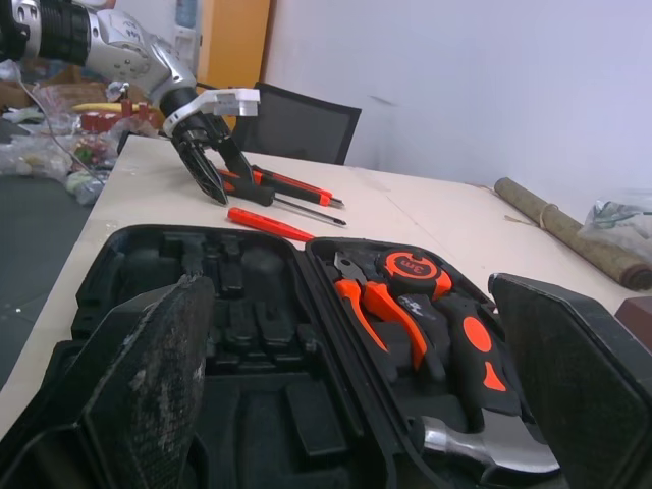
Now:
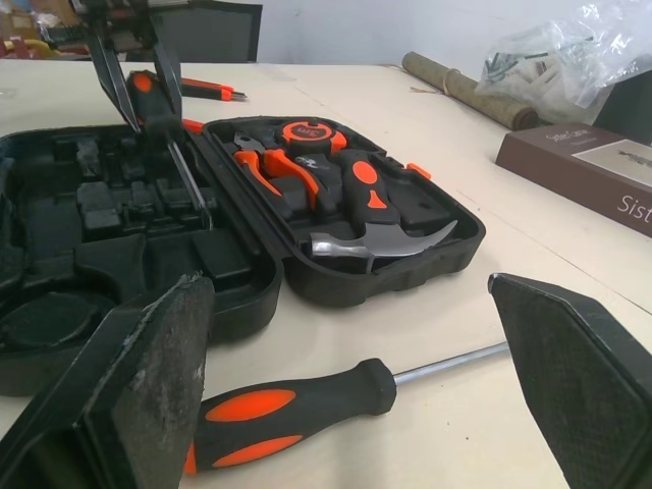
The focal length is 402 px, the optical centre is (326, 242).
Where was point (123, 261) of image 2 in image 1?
[214, 417]
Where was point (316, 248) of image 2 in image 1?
[428, 437]
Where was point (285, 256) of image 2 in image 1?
[396, 451]
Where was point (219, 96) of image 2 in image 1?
[318, 200]
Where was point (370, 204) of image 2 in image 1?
[486, 382]
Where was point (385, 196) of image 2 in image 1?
[501, 371]
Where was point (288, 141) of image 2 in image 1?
[392, 274]
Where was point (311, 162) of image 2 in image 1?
[415, 306]
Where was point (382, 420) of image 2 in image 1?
out of view
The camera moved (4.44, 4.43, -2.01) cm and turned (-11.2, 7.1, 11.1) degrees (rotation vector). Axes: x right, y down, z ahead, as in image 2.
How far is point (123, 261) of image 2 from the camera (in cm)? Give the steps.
Match in image 1: (214, 417)
Lens distortion: small
With the camera's turn undone = (214, 417) rotated by (11.2, -7.1, -11.1) degrees = (196, 357)
Parallax in y = 357 - 261 = 96 px
Pixels from centre = 357 - 242 = 115 px
Depth = (focal length * move down - pixels from centre * move ahead) / parallax = (402 * 4.43 - 115 * (-2.01)) / 96 = (1780.86 - (-231.15)) / 96 = 2012.01 / 96 = 21.0 cm
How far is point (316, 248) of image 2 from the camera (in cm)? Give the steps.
Match in image 1: (428, 437)
Lens distortion: small
With the camera's turn undone = (428, 437) rotated by (11.2, -7.1, -11.1) degrees = (397, 328)
Parallax in x = 397 - 316 = 81 px
Pixels from centre = 397 - 326 = 71 px
Depth = (focal length * move right - pixels from centre * move ahead) / parallax = (402 * 4.44 - 71 * (-2.01)) / 81 = (1784.88 - (-142.71)) / 81 = 1927.59 / 81 = 23.8 cm
